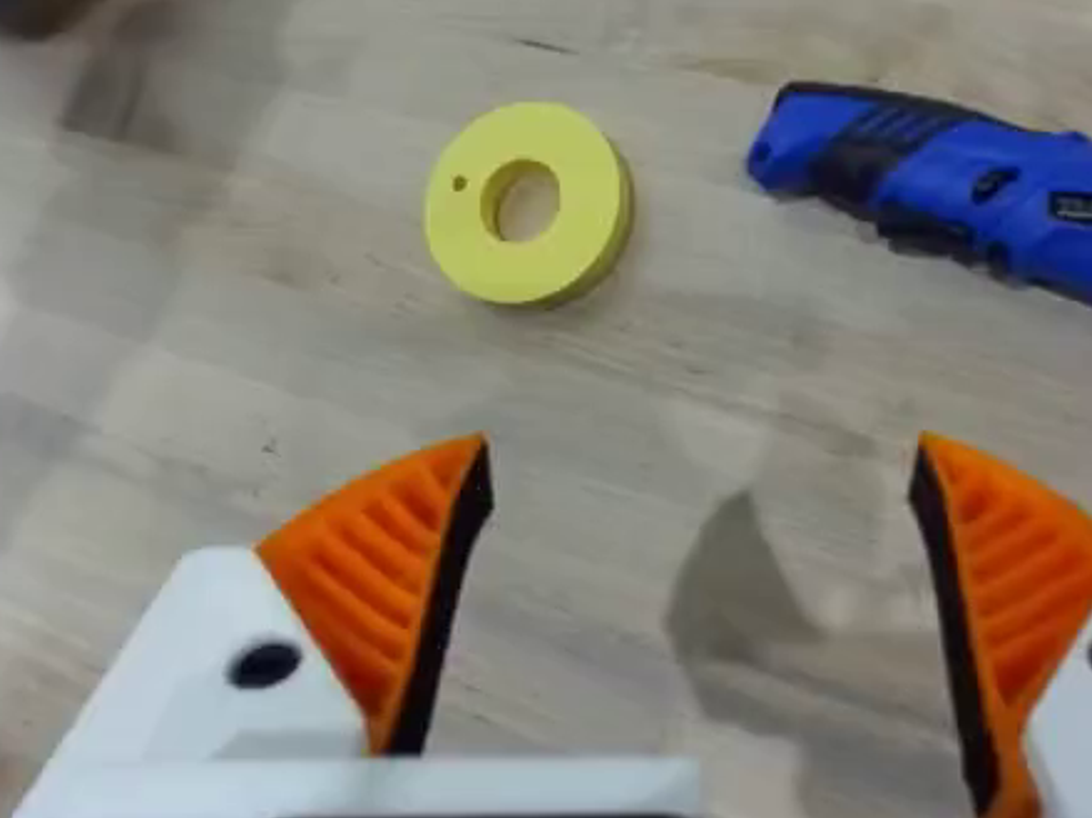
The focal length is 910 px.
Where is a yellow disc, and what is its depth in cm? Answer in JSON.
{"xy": [513, 272], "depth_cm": 38.0}
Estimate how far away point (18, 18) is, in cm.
47.4
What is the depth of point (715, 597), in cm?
35.6
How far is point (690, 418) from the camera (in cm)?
36.9
